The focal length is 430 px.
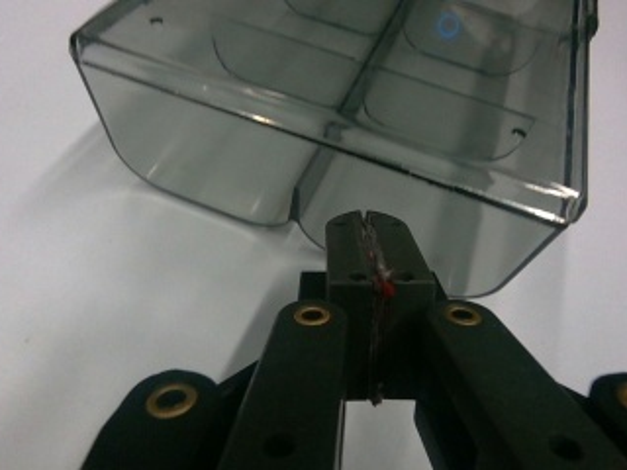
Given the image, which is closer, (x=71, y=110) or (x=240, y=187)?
(x=240, y=187)

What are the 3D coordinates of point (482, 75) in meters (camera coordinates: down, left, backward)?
(-0.069, -0.074, -0.182)

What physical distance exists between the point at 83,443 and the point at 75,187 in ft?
0.256

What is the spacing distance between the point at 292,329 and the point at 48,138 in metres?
0.129

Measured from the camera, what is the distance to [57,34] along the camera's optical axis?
0.179 meters

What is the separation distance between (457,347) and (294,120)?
58 millimetres

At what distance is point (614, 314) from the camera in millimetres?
128

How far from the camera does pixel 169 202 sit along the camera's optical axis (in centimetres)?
13.6

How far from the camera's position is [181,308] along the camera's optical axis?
0.117 meters

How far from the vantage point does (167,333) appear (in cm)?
11.3

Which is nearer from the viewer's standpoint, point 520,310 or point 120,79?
point 120,79

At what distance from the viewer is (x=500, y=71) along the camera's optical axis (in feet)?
0.602

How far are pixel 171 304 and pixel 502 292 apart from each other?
9.8 centimetres

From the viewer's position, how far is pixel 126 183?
0.456ft

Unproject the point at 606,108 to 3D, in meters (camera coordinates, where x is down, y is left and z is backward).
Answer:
(-0.057, -0.132, -0.187)

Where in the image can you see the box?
(339,108)

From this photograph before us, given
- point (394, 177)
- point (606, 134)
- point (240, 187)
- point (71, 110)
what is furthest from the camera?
point (606, 134)

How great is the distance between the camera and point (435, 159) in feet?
0.295
